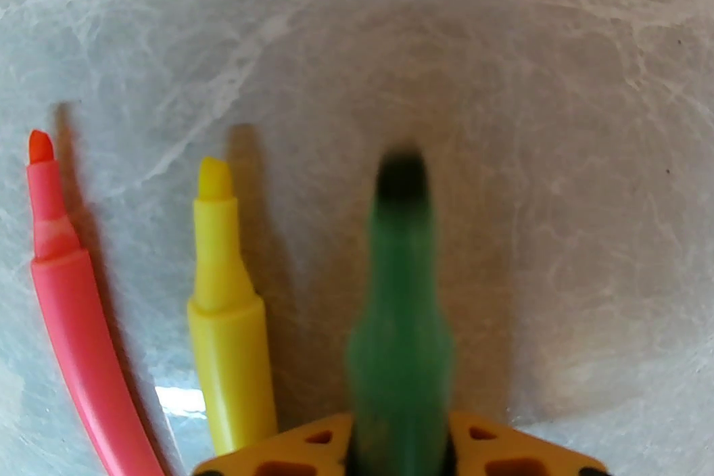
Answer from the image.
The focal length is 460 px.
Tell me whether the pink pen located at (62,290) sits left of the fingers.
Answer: yes
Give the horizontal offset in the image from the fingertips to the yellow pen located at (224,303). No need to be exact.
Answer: left by 0.03 meters
